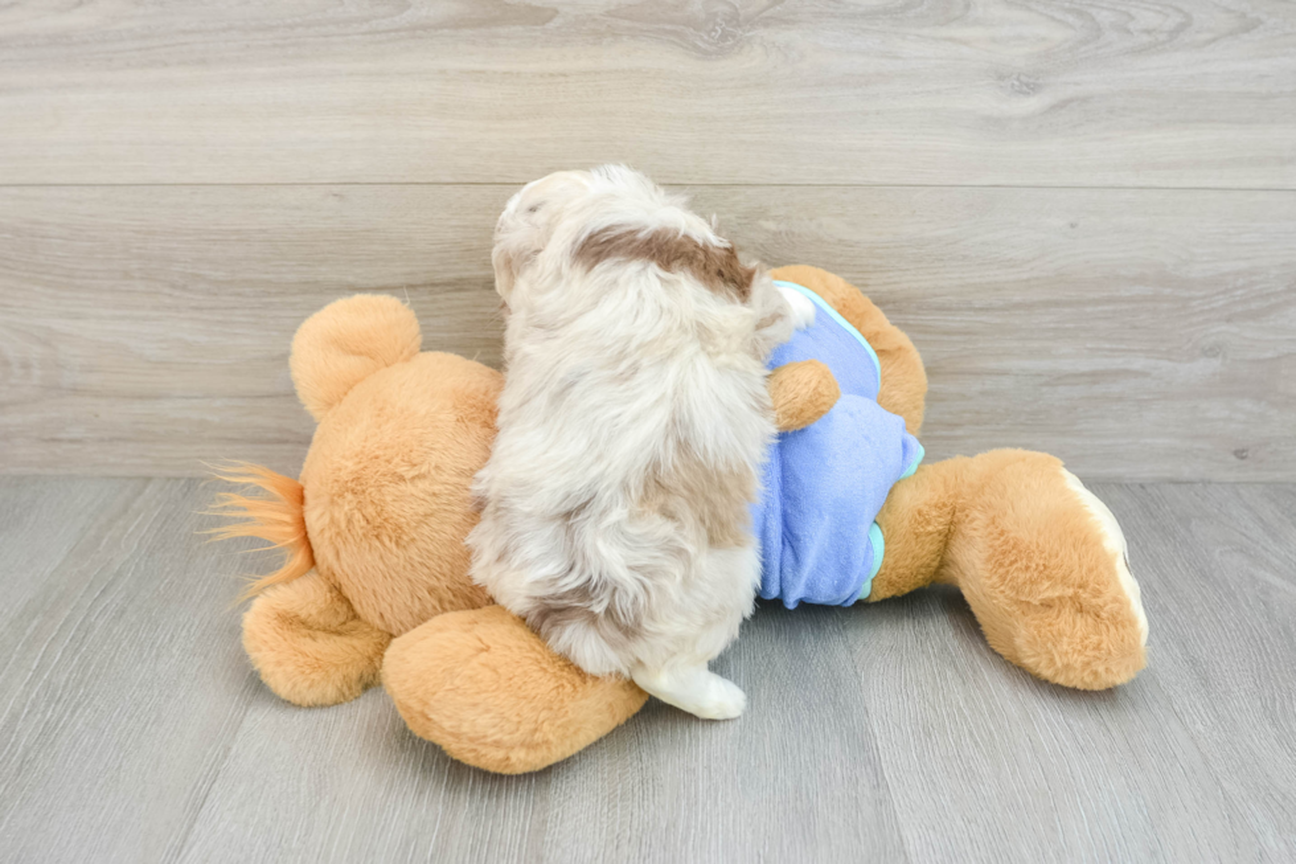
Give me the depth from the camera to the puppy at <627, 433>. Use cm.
Approximately 55.1cm.

